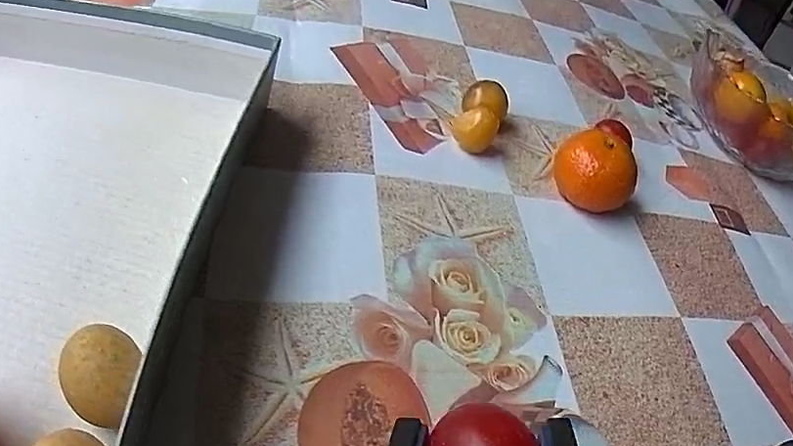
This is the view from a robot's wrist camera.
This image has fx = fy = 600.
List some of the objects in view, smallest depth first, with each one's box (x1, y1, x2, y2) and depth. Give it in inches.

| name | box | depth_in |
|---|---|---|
| small yellow-brown fruit | [58, 324, 141, 428] | 5.1 |
| orange tangerine | [552, 127, 639, 213] | 10.3 |
| small yellow-brown fruit | [451, 107, 501, 155] | 10.7 |
| small yellow-brown fruit | [462, 79, 508, 123] | 11.3 |
| orange tangerine | [713, 72, 766, 127] | 13.8 |

